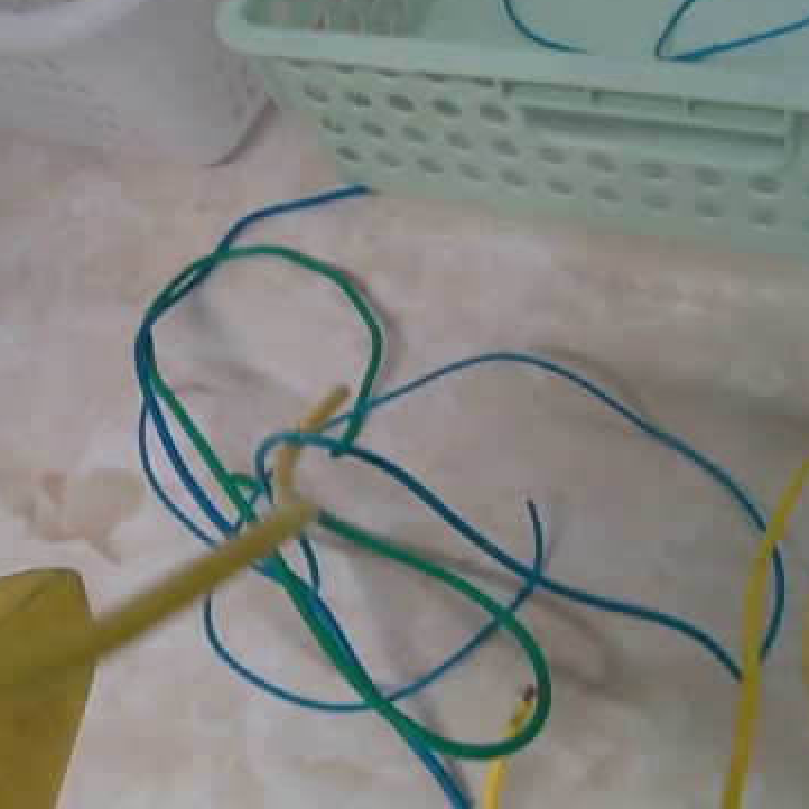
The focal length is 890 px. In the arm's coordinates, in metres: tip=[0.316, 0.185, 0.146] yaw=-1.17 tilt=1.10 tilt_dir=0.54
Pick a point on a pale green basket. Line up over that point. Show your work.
Pale green basket: pixel (691, 149)
Spot straight below the gripper: (596, 774)
Gap right in the image ≈ 0.045 m
Gap up in the image ≈ 0.131 m
Image right, in the arm's axes = (cos(yaw), sin(yaw)) = (cos(-1.17), sin(-1.17)) = (0.390, -0.921)
Image up, in the arm's axes = (-sin(yaw), cos(yaw)) = (0.921, 0.390)
Move = gap right * image right + gap up * image up = 0.045 * (0.390, -0.921) + 0.131 * (0.921, 0.390) = (0.138, 0.010) m
Goal = tip + move = (0.316, 0.185) + (0.138, 0.010) = (0.454, 0.195) m
Length of the move = sqrt(0.138^2 + 0.010^2) = 0.138 m
Lined up before moving (within 0.02 m)? 0.138 >= 0.02, so no
